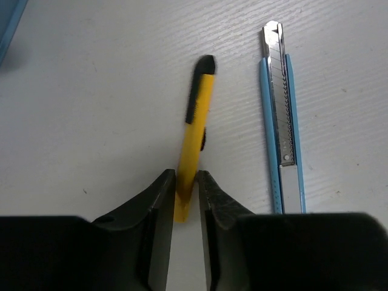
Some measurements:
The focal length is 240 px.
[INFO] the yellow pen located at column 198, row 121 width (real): 12 mm
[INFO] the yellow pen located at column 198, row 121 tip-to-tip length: 105 mm
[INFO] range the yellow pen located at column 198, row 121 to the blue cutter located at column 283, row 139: 51 mm
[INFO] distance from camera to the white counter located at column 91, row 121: 148 mm
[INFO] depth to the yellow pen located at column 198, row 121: 141 mm
